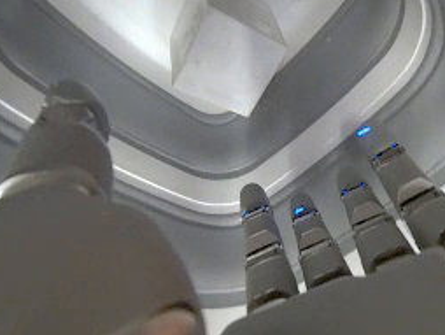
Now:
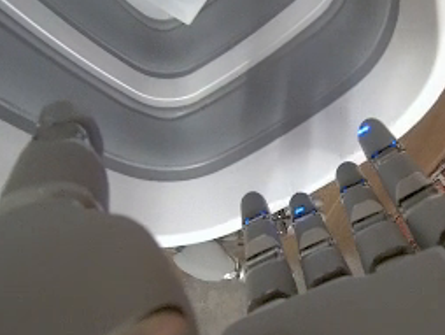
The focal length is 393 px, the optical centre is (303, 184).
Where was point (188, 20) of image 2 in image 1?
[246, 111]
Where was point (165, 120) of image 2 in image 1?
[225, 228]
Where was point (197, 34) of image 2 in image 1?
[257, 125]
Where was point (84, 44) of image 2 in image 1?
[135, 157]
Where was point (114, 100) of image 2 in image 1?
[169, 217]
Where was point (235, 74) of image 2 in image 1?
[305, 166]
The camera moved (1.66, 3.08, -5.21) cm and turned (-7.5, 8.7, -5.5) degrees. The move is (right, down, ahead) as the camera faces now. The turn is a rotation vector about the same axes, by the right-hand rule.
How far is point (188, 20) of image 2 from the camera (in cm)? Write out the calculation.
Same point in image 1: (246, 111)
Lens distortion: small, but non-square pixels can throw off triangulation
Estimated depth ~ 28.5 cm
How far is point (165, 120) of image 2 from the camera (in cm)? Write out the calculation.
Same point in image 1: (225, 228)
Lens distortion: small, but non-square pixels can throw off triangulation
Estimated depth ~ 28.1 cm
